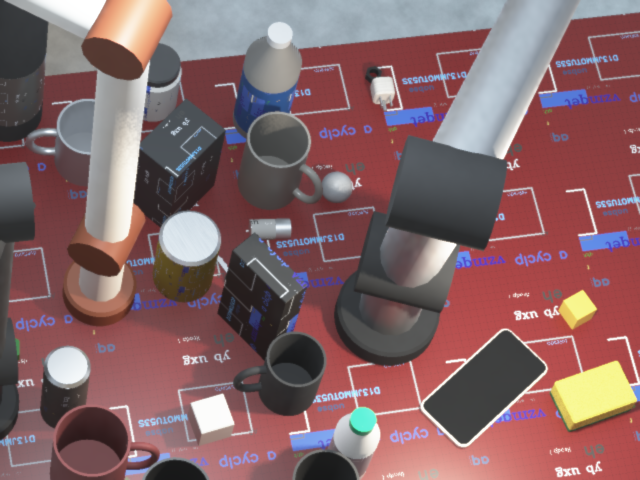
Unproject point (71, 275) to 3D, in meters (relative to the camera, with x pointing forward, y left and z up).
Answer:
(2.842, 0.299, -0.043)

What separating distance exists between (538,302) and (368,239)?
32.4 centimetres

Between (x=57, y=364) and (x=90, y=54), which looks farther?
(x=57, y=364)

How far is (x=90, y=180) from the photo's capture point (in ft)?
8.512

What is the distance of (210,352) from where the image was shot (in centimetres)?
286.1

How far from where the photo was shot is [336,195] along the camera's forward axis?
2.947 meters

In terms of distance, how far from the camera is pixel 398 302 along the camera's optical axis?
9.076 ft

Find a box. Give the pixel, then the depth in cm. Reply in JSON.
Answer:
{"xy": [177, 163], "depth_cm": 280.5}

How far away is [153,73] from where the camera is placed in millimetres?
2909

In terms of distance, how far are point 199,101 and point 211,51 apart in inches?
37.85

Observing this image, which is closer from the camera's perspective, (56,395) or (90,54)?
(90,54)

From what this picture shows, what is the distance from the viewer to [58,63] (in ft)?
12.844

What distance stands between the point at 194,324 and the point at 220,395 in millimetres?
120

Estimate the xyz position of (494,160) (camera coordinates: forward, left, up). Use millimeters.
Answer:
(2424, -179, 82)

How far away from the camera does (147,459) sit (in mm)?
2745

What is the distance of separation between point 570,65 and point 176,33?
3.395 ft

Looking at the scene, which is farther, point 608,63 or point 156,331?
point 608,63

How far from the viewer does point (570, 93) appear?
3.099 m

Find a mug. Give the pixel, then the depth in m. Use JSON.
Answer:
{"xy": [287, 374], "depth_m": 2.858}
